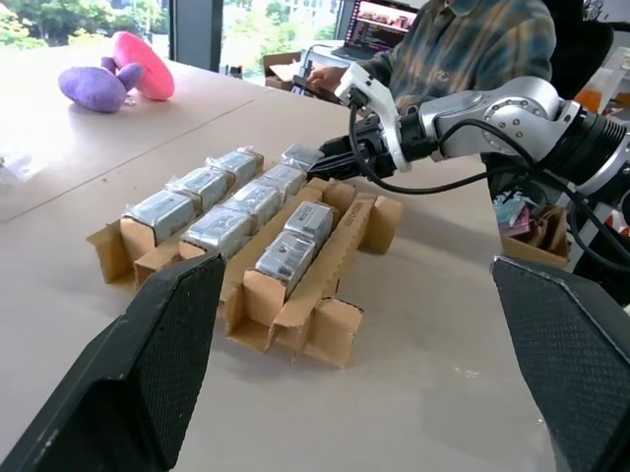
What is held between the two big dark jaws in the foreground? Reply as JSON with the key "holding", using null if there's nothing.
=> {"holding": null}
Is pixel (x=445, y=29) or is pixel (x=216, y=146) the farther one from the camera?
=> pixel (x=445, y=29)
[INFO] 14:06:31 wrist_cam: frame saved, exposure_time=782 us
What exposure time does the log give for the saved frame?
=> The log gives an exposure time of 782 us.
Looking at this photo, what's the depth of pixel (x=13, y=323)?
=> 22.5 cm
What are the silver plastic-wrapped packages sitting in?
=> a cardboard holder
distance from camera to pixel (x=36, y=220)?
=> 30.3 cm
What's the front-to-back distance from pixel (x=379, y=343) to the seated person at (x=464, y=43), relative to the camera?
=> 58.6 cm
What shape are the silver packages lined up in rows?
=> rectangular blocks
